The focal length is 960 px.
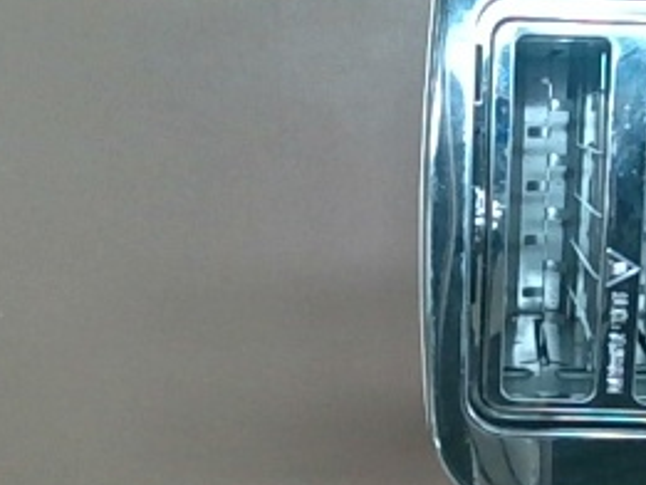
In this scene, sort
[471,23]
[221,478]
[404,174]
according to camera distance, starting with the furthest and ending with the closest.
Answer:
[221,478] > [404,174] > [471,23]

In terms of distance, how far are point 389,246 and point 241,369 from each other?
11.6 cm

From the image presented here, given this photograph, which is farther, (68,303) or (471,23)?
(68,303)

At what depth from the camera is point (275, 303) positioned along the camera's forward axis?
56.9cm

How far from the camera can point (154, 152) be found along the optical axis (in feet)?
1.869

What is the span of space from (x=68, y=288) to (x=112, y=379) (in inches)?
2.35

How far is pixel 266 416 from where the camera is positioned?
580mm

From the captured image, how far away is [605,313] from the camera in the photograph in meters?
0.359

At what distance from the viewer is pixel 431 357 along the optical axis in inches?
14.74

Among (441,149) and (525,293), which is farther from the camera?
(525,293)

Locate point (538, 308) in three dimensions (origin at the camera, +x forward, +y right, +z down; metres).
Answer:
(0.408, 0.093, 0.028)

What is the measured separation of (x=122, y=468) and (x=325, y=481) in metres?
0.123

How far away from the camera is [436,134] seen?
0.364 metres

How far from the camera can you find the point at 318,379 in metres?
0.571

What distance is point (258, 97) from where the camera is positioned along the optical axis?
55.5cm

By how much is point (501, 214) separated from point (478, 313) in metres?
0.039

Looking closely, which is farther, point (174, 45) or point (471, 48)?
point (174, 45)

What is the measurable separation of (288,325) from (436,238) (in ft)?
0.713

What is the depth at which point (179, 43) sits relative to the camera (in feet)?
1.833

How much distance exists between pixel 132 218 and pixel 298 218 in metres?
0.096

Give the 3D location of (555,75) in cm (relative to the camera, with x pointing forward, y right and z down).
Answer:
(38.3, 9.5, -6.8)

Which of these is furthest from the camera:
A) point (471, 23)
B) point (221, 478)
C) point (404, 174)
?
point (221, 478)

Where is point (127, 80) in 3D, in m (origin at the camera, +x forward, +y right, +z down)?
(0.567, -0.107, -0.090)
